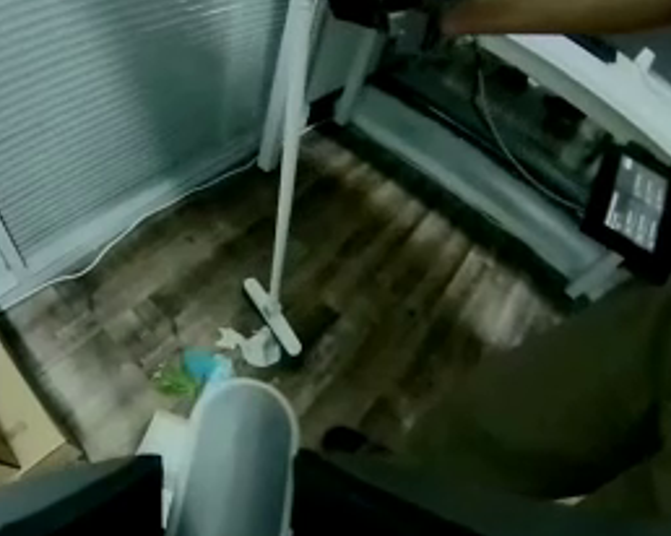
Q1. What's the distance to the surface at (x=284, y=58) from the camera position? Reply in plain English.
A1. The distance between the lens and the surface at (x=284, y=58) is 1.02 meters.

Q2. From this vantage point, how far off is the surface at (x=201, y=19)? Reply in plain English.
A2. The range from the camera to the surface at (x=201, y=19) is 0.79 meters.

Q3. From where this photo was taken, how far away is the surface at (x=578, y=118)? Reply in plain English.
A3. From the lens, the surface at (x=578, y=118) is about 2.24 meters away.

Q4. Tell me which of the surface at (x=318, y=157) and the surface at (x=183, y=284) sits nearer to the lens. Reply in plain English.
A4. Of the surface at (x=183, y=284) and the surface at (x=318, y=157), the one nearer the lens is the surface at (x=183, y=284).

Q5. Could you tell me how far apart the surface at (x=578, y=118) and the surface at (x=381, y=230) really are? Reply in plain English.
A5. The distance of the surface at (x=578, y=118) from the surface at (x=381, y=230) is about 1.81 meters.

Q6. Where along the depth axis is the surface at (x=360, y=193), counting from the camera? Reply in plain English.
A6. The z-distance from the camera to the surface at (x=360, y=193) is 1.36 meters.

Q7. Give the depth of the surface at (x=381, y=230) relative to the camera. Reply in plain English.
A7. From where the picture was taken, the surface at (x=381, y=230) is about 1.30 meters away.

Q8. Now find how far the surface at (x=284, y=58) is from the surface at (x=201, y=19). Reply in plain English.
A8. Straight-line distance, the surface at (x=201, y=19) to the surface at (x=284, y=58): 0.28 meters.

